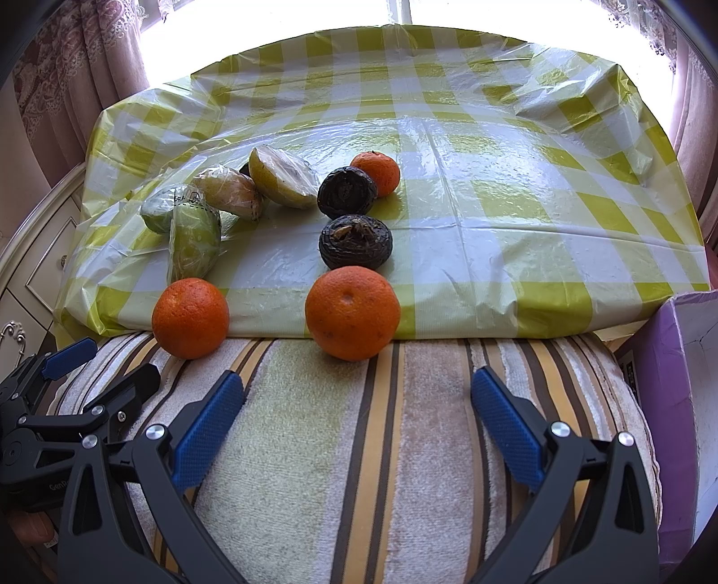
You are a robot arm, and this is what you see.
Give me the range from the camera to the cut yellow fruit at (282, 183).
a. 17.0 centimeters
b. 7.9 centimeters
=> a. 17.0 centimeters
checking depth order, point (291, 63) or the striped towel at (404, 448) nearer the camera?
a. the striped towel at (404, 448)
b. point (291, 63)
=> a. the striped towel at (404, 448)
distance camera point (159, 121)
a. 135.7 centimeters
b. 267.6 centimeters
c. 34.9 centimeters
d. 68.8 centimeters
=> c. 34.9 centimeters
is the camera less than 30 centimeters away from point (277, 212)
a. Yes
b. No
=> a. Yes
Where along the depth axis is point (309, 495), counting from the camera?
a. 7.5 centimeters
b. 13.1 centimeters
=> a. 7.5 centimeters
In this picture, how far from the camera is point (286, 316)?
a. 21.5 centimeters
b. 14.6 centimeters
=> b. 14.6 centimeters
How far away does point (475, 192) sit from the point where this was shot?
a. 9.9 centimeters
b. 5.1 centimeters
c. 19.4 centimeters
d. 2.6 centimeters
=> c. 19.4 centimeters
